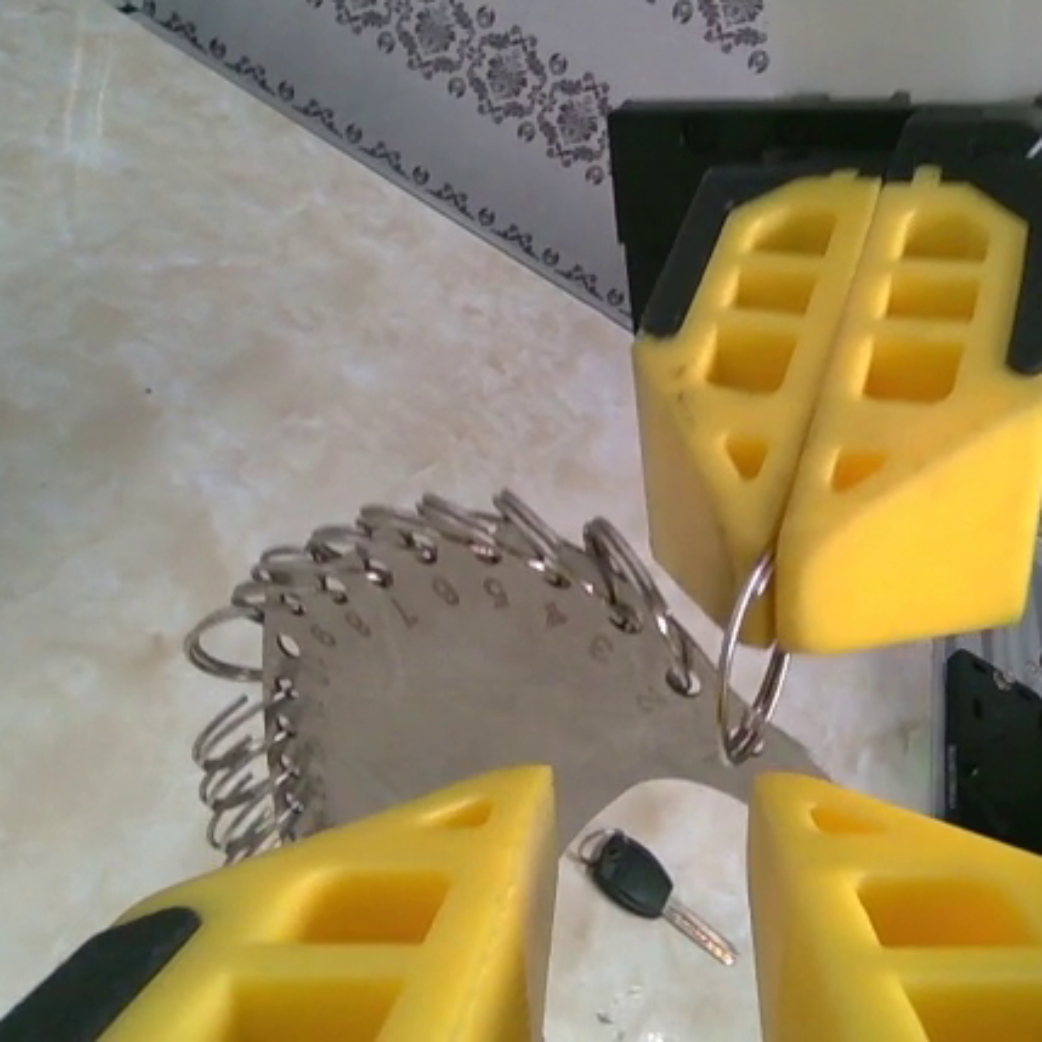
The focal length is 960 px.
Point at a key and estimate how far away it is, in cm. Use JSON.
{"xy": [627, 873], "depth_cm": 38.8}
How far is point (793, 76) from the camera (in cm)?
15.6
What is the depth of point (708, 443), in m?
0.107
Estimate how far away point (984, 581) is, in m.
0.109
